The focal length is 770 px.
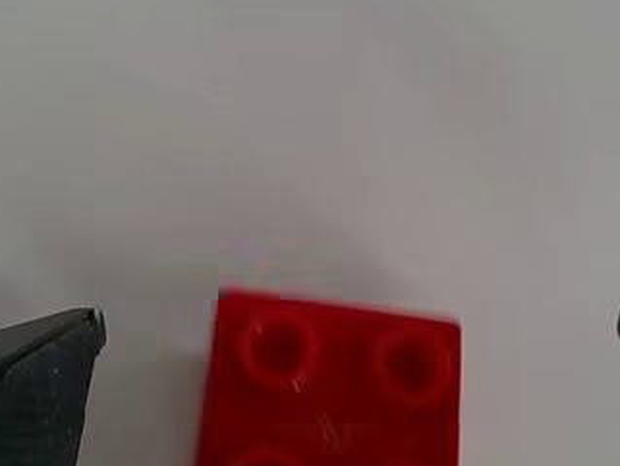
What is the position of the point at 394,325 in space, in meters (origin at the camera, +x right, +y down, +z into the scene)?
(0.011, 0.012, 0.101)

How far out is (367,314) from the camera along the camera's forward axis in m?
0.101

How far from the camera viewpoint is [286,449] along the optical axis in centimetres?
9.2

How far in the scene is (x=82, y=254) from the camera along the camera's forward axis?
127 millimetres

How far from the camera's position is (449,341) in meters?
0.102

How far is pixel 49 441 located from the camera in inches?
3.30

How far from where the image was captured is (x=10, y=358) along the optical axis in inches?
3.04

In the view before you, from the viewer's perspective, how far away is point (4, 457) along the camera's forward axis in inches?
2.82

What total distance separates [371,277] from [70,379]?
5.9cm

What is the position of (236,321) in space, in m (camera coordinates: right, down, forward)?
(-0.009, 0.012, 0.099)

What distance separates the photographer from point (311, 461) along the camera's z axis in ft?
0.303

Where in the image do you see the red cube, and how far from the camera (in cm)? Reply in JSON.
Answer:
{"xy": [329, 430], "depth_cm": 9.4}
